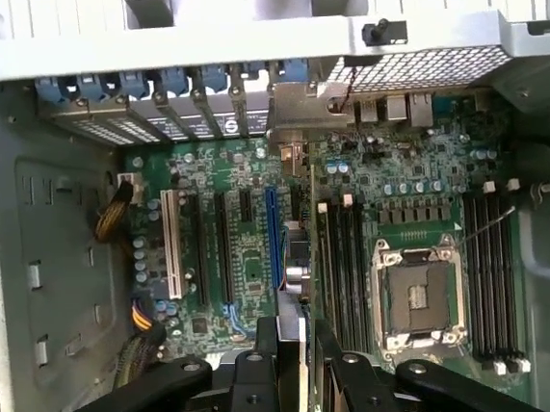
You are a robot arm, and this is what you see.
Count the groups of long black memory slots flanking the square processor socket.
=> Two groups
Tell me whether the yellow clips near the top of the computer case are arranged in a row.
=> They're in a row, but they're blue, not yellow.
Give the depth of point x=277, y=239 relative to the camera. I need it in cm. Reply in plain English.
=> Looking through the camera, point x=277, y=239 is about 30.3 centimetres away.
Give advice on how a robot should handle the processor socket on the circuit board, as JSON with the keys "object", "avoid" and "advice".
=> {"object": "processor socket", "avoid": "touching or pressing on the contacts in the middle", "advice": "Approach slowly from above, touch only the metal frame or levers, and use light force with static protection."}
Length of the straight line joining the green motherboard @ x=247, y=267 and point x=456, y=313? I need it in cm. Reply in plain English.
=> As the crow flies, the green motherboard @ x=247, y=267 to point x=456, y=313 is 17.9 centimetres.
